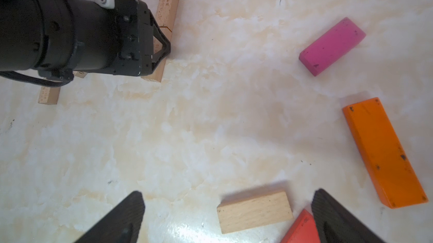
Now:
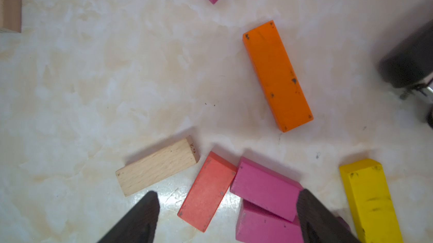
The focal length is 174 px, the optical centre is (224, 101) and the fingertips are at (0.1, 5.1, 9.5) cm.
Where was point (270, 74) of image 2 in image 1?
[375, 147]
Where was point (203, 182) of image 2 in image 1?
[299, 241]
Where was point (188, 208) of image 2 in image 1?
out of view
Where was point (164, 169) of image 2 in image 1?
[261, 216]
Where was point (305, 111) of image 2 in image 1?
[418, 191]
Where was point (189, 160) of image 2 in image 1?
[286, 213]
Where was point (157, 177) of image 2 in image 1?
[253, 222]
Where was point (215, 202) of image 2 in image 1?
out of view
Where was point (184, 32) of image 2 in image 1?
[286, 95]
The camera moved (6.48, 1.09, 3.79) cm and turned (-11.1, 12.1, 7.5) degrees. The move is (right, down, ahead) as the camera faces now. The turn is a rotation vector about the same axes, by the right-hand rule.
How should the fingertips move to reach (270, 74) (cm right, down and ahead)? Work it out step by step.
Same point in image 1: (375, 147)
Lens distortion: small
Corrected for the turn = (375, 147) rotated by (11.1, -12.1, -7.5) degrees = (320, 94)
Disparity in x = 320 - 270 = 50 px
Pixels from centre = 320 - 224 = 96 px
Depth = (focal length * move right - pixels from centre * move ahead) / disparity = (174 * 6.48 - 96 * 3.79) / 50 = (1127.52 - 363.84) / 50 = 763.68 / 50 = 15.3 cm
Right of the camera ~ 4.0 cm
Down from the camera ~ -2.2 cm
From the fingertips = (right, down, depth) - fingertips = (4.0, -2.2, 15.3) - (0.1, 5.1, 9.5) = (3.9, -7.3, 5.8) cm
Between the fingers? no
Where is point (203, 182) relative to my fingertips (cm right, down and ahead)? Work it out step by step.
Same point in image 1: (299, 241)
Lens distortion: small
Corrected for the turn = (299, 241) rotated by (11.1, -12.1, -7.5) degrees = (265, 179)
Disparity in x = 265 - 203 = 62 px
Pixels from centre = 265 - 224 = 41 px
Depth = (focal length * move right - pixels from centre * move ahead) / disparity = (174 * 6.48 - 41 * 3.79) / 62 = (1127.52 - 155.39) / 62 = 972.13 / 62 = 15.7 cm
Right of the camera ~ -1.9 cm
Down from the camera ~ 6.8 cm
From the fingertips = (right, down, depth) - fingertips = (-1.9, 6.8, 15.7) - (0.1, 5.1, 9.5) = (-2.0, 1.7, 6.2) cm
Between the fingers? no
